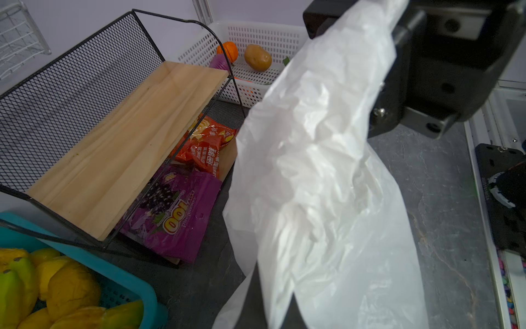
Relative to the gripper, how far over to the left or right is the purple snack bag at 167,224 in cm?
15.3 cm to the left.
Should you shift left or right to be lined up with the teal basket at 128,286?
Left.
How far in front of the end effector tip, along its axis, is the red snack bag at 211,136 in cm?
31.9 cm.
What left-right shift would put the TCP in line with the red snack bag at 211,136 in cm?
11.4 cm to the left.
